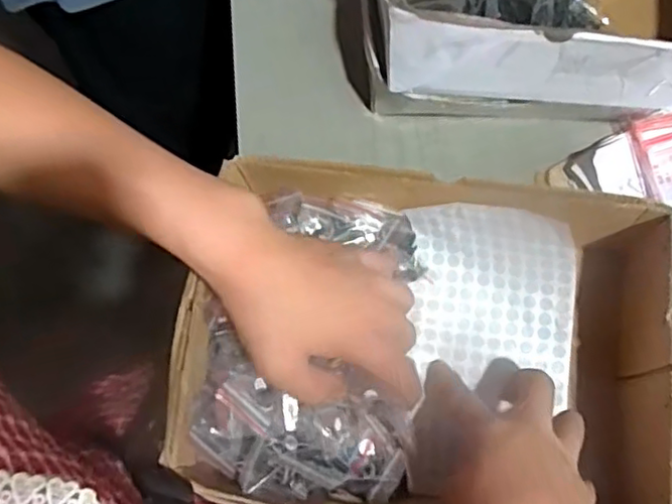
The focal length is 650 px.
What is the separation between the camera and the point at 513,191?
16.12 inches

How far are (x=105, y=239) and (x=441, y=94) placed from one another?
1.04 metres

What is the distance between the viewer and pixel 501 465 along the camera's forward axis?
1.123ft

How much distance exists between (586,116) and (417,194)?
184 mm

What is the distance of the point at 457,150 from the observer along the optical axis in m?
0.54

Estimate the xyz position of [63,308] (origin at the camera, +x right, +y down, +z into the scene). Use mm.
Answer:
(-537, 112, 1345)

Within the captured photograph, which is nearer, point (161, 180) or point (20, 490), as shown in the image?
point (20, 490)

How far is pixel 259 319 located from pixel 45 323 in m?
1.10

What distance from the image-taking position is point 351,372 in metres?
0.44

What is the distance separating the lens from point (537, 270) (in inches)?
17.84

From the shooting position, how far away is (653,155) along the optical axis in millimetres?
483

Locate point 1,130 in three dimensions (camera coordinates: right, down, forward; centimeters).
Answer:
(-17.0, -6.3, 34.6)

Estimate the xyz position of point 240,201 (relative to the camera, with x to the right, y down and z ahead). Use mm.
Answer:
(-54, -29, 376)

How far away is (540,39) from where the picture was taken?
1.313 ft

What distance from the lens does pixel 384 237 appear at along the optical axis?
0.47 metres

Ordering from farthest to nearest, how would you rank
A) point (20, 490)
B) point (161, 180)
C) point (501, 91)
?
point (501, 91), point (161, 180), point (20, 490)

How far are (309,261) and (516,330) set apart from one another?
0.18 meters

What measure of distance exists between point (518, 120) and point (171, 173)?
294mm

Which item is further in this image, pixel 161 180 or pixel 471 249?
pixel 471 249

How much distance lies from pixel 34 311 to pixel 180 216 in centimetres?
109.7

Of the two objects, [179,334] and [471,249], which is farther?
[471,249]

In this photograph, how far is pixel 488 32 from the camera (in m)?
0.41

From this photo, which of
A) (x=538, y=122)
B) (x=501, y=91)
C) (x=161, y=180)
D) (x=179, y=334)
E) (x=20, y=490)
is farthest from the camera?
(x=538, y=122)
